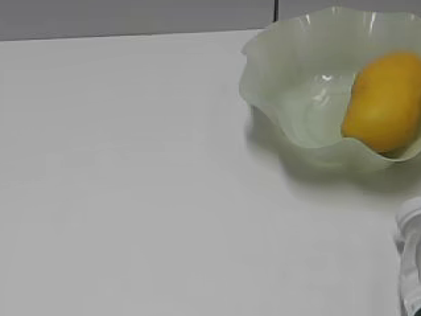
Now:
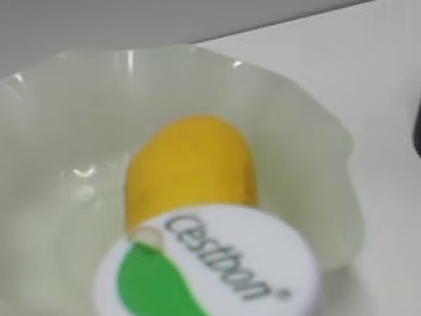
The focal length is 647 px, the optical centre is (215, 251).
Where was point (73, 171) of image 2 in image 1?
[322, 76]
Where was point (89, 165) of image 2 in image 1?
[330, 75]
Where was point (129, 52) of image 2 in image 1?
[374, 13]
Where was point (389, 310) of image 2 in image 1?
out of view
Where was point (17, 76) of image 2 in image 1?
[307, 16]
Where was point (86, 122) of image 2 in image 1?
[336, 49]
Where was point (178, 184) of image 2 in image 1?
[387, 80]
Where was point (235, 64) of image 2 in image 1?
out of view
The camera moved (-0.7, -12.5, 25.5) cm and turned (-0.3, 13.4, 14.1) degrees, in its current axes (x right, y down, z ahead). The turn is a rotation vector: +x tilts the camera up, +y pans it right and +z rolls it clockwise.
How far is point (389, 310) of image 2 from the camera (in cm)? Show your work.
In image 1: out of view, so can't triangulate
Estimated depth ≈ 30.4 cm
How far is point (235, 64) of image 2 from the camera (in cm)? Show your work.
In image 1: out of view, so can't triangulate
Estimated depth ≈ 35.9 cm
